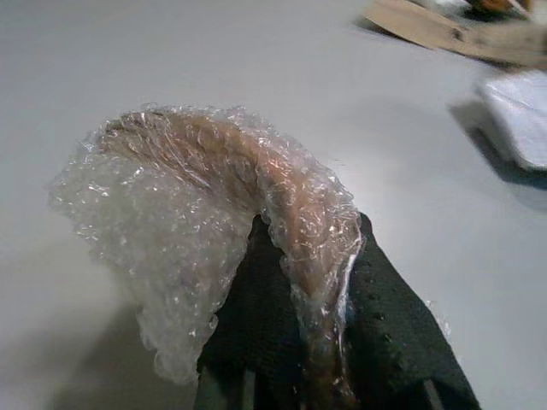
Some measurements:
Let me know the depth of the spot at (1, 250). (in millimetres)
160mm from the camera.
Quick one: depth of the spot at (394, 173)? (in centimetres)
19.5cm.
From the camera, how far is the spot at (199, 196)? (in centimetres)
It's about 10.7cm away.
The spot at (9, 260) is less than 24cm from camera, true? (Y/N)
Y
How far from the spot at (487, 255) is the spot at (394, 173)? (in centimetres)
About 6.3cm apart.
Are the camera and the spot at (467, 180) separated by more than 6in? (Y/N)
Y
